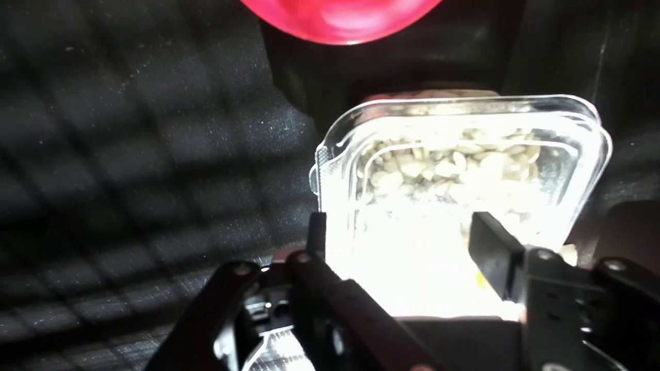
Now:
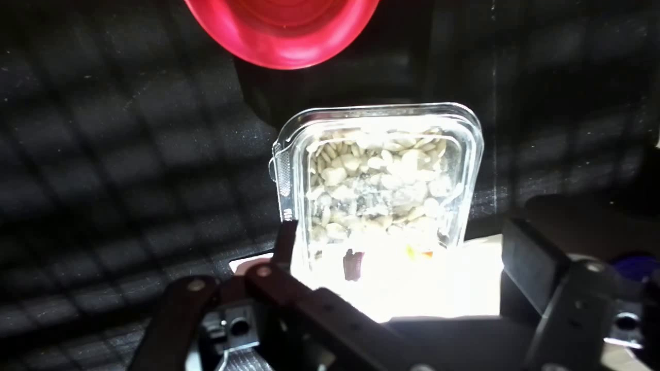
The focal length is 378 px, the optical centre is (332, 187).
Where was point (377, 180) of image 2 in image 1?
[445, 190]
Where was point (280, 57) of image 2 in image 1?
[329, 27]
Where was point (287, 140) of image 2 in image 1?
[339, 144]
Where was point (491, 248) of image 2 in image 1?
hidden
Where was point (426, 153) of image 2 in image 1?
[513, 157]
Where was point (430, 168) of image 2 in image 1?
[517, 178]
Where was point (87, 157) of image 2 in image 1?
[76, 151]
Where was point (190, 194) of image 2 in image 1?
[204, 196]
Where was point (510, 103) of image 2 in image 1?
[617, 89]
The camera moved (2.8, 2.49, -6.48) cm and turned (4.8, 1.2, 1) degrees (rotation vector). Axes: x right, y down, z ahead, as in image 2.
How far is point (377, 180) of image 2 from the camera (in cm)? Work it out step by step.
Match in image 1: (445, 190)
Lens distortion: small
With the camera's turn undone = (445, 190) rotated by (-4.8, -1.2, -1) degrees = (437, 220)
Disparity in x = 437 - 377 = 60 px
Pixels from centre = 437 - 332 = 105 px
Depth = (focal length * move right - pixels from centre * move ahead) / disparity = (378 * 2.8 - 105 * (-6.48)) / 60 = (1058.4 - (-680.4)) / 60 = 1738.8 / 60 = 29.0 cm
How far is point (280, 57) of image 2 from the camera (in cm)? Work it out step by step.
Match in image 1: (329, 27)
Lens distortion: small
With the camera's turn undone = (329, 27) rotated by (-4.8, -1.2, -1) degrees = (319, 63)
Disparity in x = 319 - 280 = 39 px
Pixels from centre = 319 - 332 = -13 px
Depth = (focal length * move right - pixels from centre * move ahead) / disparity = (378 * 2.8 - (-13) * (-6.48)) / 39 = (1058.4 - 84.24) / 39 = 974.16 / 39 = 25.0 cm
